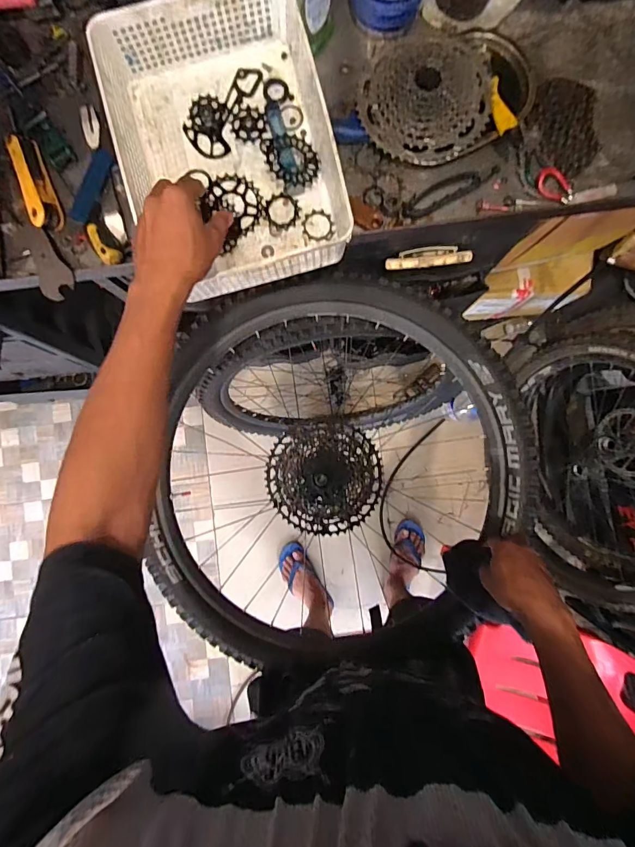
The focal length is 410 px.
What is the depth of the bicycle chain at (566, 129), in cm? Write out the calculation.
Opposite edges: (568, 78), (568, 180)
Actual size ≈ 14.1 cm
Size in pixels = 180 - 78 = 102 px
Depth = focal length × actual size / size in pixels = 410 × 14.1 / 102 = 56.7 cm
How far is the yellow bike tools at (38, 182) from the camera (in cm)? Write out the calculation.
Opposite edges: (19, 135), (51, 230)
Actual size ≈ 13.8 cm
Size in pixels = √((51 - 19)² + (230 - 135)²) = 100 px
Depth = focal length × actual size / size in pixels = 410 × 13.8 / 100 = 56.6 cm
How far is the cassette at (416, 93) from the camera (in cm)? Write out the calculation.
Opposite edges: (356, 100), (490, 100)
Actual size ≈ 17.9 cm
Size in pixels = 490 - 356 = 134 px
Depth = focal length × actual size / size in pixels = 410 × 17.9 / 134 = 54.8 cm
